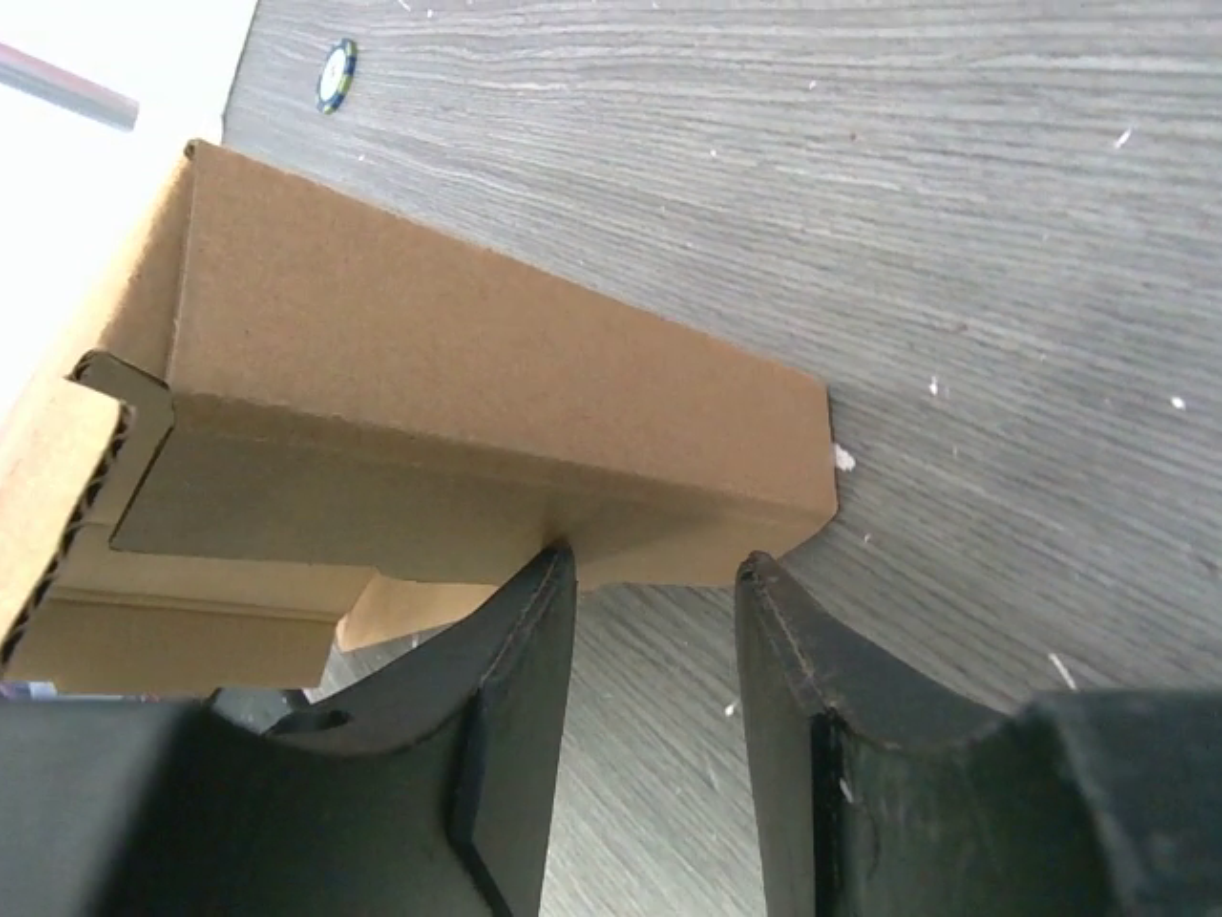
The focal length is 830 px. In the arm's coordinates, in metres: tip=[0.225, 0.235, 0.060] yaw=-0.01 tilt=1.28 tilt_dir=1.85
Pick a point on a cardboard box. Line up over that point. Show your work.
Cardboard box: pixel (340, 409)
Going straight down, the gripper lands at: (649, 568)
Error right in the image ≈ 0.012 m, ignoring height (the point only appears left of the landing spot because of the viewpoint)
Error up in the image ≈ 0.009 m
Image right, in the arm's axes = (cos(yaw), sin(yaw)) = (cos(-0.01), sin(-0.01)) = (1.000, -0.010)
Image up, in the arm's axes = (-sin(yaw), cos(yaw)) = (0.010, 1.000)
Move = error right × image right + error up × image up = 0.012 × (1.000, -0.010) + 0.009 × (0.010, 1.000) = (0.012, 0.009) m
New position = tip + move = (0.225, 0.235) + (0.012, 0.009) = (0.237, 0.244) m
Distance to move = √(0.012² + 0.009²) = 0.015 m
Lined up before the move (within 0.02 m)? 0.015 < 0.02, so yes
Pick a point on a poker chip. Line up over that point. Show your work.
Poker chip: pixel (340, 58)
Going straight down, the gripper lands at: (649, 568)
Error right in the image ≈ -0.262 m
Error up in the image ≈ 0.307 m
Image right, in the arm's axes = (cos(yaw), sin(yaw)) = (cos(-0.01), sin(-0.01)) = (1.000, -0.010)
Image up, in the arm's axes = (-sin(yaw), cos(yaw)) = (0.010, 1.000)
Move = error right × image right + error up × image up = -0.262 × (1.000, -0.010) + 0.307 × (0.010, 1.000) = (-0.259, 0.310) m
New position = tip + move = (0.225, 0.235) + (-0.259, 0.310) = (-0.034, 0.545) m
Distance to move = √((-0.259)² + 0.310²) = 0.404 m
Lined up before the move (within 0.02 m)? 0.404 ≥ 0.02, so no
